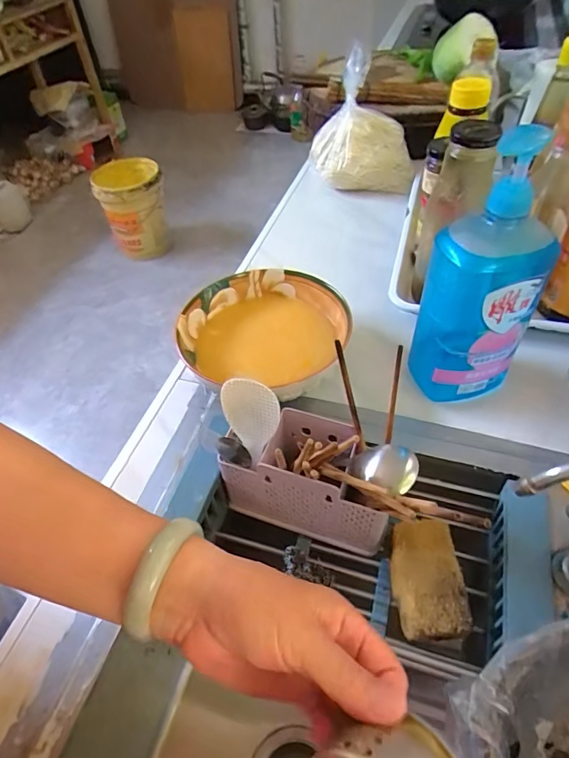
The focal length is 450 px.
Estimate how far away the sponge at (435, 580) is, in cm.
45.7
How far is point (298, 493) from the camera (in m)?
0.46
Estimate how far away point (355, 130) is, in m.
0.78
